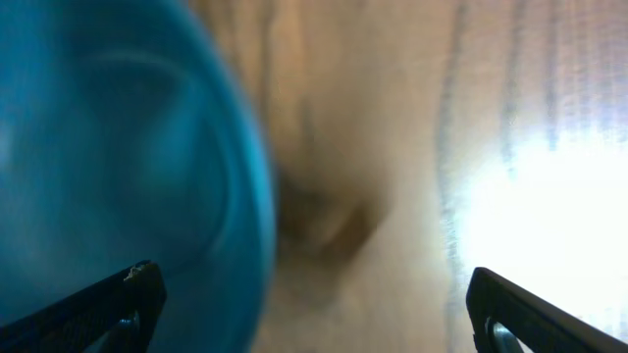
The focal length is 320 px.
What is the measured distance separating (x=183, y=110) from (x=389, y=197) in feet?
0.320

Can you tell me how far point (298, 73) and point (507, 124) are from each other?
0.284 feet

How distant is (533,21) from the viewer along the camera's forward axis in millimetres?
119

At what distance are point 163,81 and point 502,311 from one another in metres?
0.148

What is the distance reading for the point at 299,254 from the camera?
14.4cm

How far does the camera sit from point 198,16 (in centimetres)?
13.5

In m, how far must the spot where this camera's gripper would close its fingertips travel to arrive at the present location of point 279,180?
0.058

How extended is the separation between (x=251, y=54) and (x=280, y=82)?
0.056 feet

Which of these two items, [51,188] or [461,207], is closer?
[461,207]

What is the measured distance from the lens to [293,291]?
5.81 inches

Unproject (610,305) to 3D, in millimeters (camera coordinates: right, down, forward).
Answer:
(123, 54, 130)

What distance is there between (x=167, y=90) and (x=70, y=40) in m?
0.050

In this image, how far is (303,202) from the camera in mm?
141

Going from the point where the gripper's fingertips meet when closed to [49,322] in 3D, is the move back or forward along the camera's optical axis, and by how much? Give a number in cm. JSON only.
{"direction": "back", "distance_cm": 3.6}

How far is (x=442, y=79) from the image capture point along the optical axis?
12.6cm

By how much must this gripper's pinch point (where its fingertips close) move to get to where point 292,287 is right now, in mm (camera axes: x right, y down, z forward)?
(-8, 17, 53)

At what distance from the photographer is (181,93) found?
0.456 feet

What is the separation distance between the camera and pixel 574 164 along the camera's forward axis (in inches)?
4.89

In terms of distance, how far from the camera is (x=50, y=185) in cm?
15.2

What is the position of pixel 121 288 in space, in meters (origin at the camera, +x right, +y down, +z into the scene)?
(-0.046, 0.028, 0.076)

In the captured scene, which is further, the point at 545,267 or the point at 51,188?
the point at 51,188

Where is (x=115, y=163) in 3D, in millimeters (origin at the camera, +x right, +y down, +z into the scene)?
(-91, -6, 148)

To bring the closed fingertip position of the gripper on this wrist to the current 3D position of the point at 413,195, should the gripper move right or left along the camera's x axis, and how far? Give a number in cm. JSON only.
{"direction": "right", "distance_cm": 4.3}

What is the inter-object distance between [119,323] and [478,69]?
5.73 inches
